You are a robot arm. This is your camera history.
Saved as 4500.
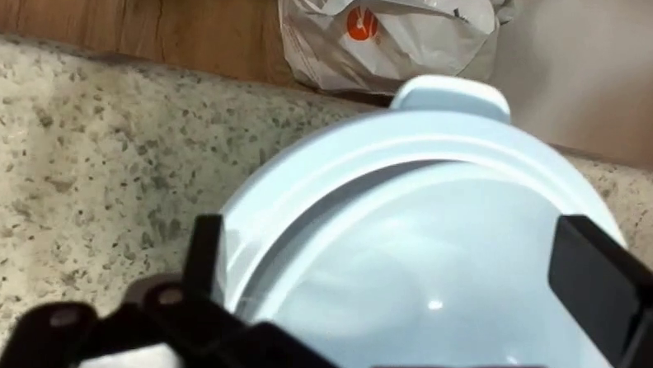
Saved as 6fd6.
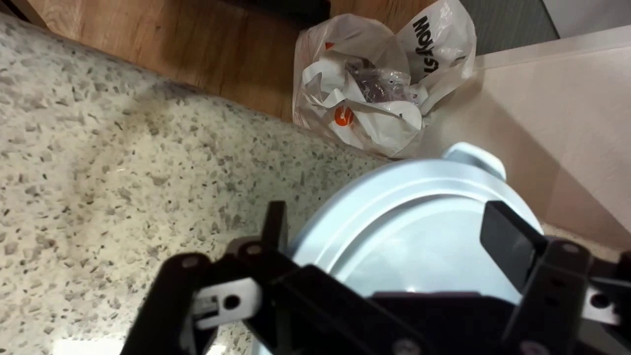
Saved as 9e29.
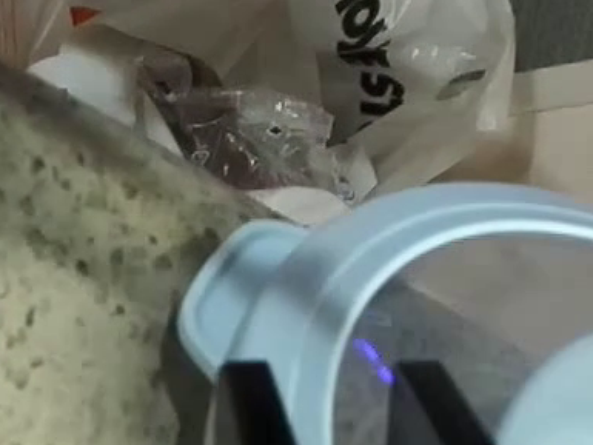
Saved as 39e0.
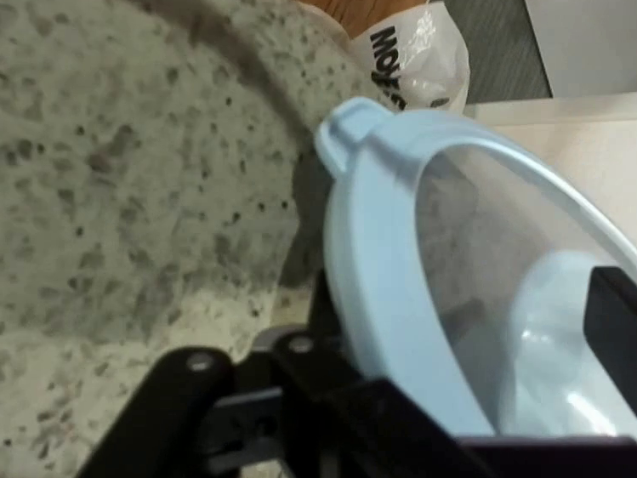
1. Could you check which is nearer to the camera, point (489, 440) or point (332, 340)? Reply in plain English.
Between point (489, 440) and point (332, 340), the one that comes first in depth is point (489, 440).
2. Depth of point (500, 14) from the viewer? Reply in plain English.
The camera is separated from point (500, 14) by 1678 millimeters.
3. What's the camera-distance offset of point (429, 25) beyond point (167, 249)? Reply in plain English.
Along the optical axis, point (429, 25) is offset behind point (167, 249) by 799 millimeters.
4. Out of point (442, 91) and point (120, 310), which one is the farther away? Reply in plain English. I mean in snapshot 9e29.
In terms of distance to the camera, between point (442, 91) and point (120, 310) the larger belongs to point (442, 91).
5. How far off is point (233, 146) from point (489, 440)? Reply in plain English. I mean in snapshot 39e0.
The distance separating point (489, 440) and point (233, 146) is roughly 101 millimeters.
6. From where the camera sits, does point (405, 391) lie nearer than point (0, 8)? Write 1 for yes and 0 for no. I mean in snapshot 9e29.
1
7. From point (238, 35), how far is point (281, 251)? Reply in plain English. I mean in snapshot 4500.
distance from point (238, 35) to point (281, 251) is roughly 984 millimeters
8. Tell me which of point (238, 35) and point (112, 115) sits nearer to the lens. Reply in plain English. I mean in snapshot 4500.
The nearer to the camera, of point (238, 35) and point (112, 115), is point (112, 115).
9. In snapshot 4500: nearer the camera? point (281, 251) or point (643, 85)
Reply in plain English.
Weighing point (281, 251) against point (643, 85) for camera distance, the nearer is point (281, 251).
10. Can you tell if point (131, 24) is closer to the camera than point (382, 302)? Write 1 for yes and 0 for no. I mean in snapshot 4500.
0
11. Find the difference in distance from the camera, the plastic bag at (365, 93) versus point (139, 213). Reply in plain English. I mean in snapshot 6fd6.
From the camera, the plastic bag at (365, 93) is more distant than point (139, 213) by 659 millimeters.
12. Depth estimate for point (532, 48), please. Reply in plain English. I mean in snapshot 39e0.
Measured from the camera, point (532, 48) is 1799 millimeters away.
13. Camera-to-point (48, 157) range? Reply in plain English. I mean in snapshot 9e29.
Looking through the camera, point (48, 157) is about 198 millimeters away.
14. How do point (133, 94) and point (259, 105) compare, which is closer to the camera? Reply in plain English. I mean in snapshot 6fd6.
Of the two, point (133, 94) and point (259, 105), the one nearest the camera is point (133, 94).
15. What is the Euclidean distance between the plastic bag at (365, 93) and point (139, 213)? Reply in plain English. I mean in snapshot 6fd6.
Point (139, 213) lies at a distance from the plastic bag at (365, 93) of about 724 millimeters.
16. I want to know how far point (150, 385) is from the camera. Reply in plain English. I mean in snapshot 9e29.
The distance from the camera to point (150, 385) is 211 millimeters.
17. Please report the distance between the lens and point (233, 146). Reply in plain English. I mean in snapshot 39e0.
Measured from the camera, point (233, 146) is 166 millimeters away.
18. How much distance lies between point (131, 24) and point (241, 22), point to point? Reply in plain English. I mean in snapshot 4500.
Measured in 3D, the distance from point (131, 24) to point (241, 22) is 202 millimeters.
